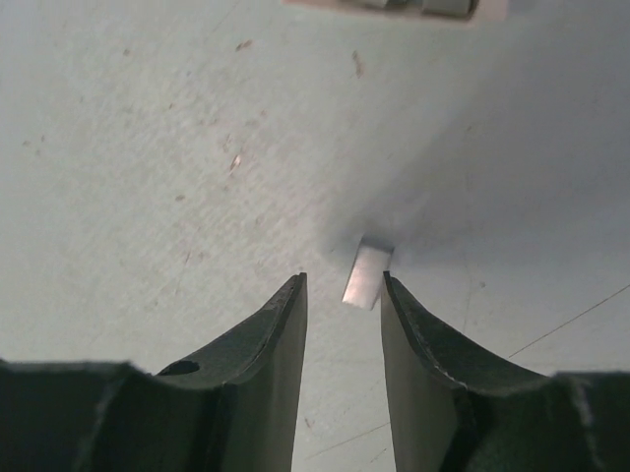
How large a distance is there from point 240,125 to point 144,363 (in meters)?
0.135

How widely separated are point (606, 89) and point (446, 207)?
0.191 ft

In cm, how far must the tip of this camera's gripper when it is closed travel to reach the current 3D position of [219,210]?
5.7

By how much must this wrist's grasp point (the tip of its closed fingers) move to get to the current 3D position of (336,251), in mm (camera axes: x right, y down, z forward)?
(-2, -11, 13)

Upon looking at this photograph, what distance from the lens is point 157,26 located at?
14.2 centimetres

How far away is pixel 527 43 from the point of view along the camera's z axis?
11.7 centimetres

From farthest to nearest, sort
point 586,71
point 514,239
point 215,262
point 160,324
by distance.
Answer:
point 160,324, point 215,262, point 514,239, point 586,71

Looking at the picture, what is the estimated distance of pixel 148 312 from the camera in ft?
0.655

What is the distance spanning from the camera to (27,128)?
17.2 cm

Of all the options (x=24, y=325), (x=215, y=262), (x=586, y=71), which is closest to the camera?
(x=586, y=71)

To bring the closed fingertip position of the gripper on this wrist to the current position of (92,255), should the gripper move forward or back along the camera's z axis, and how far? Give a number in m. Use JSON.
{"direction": "forward", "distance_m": 0.043}

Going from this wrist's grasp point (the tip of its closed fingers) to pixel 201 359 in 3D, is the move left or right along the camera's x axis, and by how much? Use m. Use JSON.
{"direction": "left", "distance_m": 0.031}

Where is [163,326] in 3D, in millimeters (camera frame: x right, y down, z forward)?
(-69, 42, 202)

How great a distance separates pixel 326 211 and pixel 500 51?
76mm

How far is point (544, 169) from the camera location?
0.428 feet

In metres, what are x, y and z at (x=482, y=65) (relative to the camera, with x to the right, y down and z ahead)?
(0.050, -0.051, 0.122)

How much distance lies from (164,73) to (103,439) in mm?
141

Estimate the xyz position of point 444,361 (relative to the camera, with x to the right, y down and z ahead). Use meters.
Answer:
(0.024, 0.023, 0.075)

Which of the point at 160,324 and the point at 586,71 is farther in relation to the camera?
the point at 160,324

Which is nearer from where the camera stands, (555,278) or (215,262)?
(555,278)

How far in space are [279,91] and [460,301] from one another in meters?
0.100

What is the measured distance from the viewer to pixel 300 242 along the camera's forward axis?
6.46 inches

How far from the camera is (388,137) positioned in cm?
13.9

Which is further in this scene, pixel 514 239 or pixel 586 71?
pixel 514 239

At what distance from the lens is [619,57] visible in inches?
4.43

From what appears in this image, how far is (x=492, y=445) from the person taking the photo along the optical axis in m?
0.045

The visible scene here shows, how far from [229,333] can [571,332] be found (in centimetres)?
13.0
